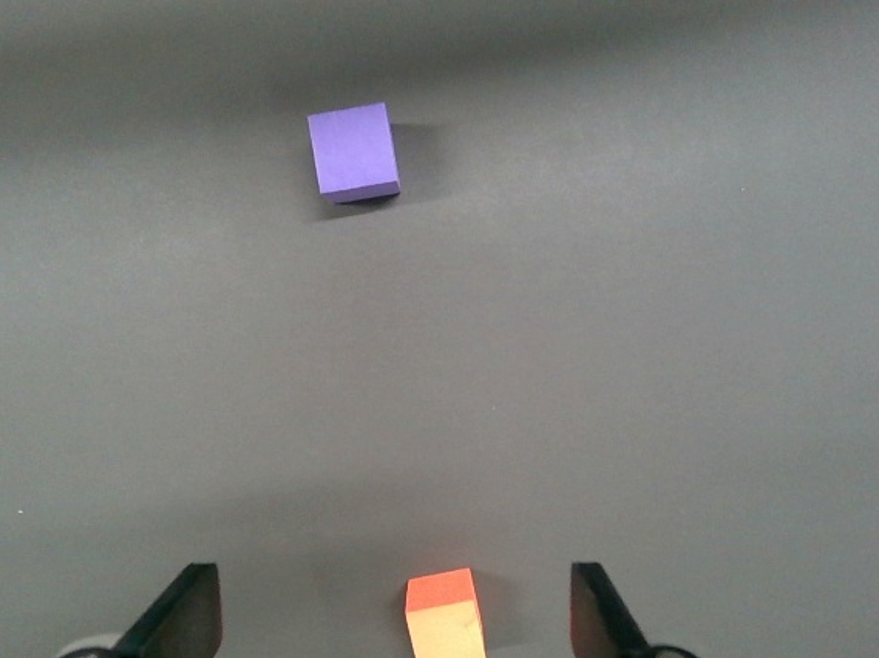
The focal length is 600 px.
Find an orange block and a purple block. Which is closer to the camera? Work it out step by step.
Orange block: pixel (447, 621), depth ≈ 51.8 cm
Purple block: pixel (356, 150), depth ≈ 46.4 cm
Comparison: 46.4 < 51.8
Closer: purple block
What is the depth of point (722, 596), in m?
0.57
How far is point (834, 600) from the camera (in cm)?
57.0
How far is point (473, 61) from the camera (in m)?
0.51
